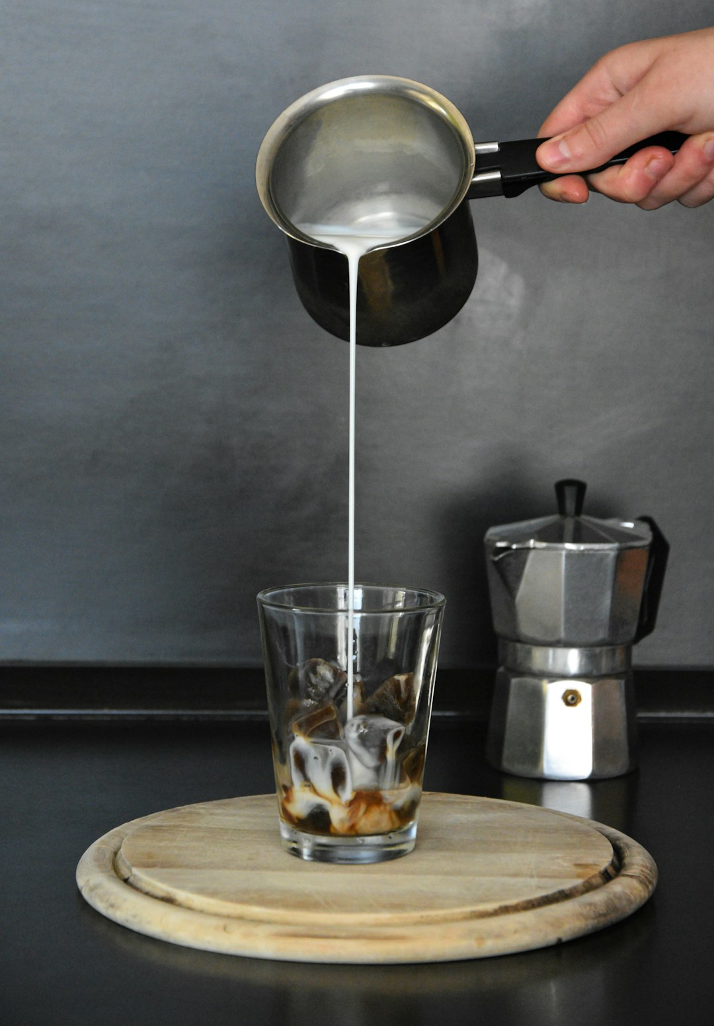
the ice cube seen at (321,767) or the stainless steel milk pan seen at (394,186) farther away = stainless steel milk pan
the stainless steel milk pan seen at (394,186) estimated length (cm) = 20.2
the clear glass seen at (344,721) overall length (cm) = 11.7
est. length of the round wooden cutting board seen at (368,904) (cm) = 23.0
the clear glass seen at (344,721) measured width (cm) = 6.8
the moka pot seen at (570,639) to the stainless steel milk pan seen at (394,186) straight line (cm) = 25.3
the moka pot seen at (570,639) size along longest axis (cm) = 15.7
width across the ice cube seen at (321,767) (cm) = 2.4
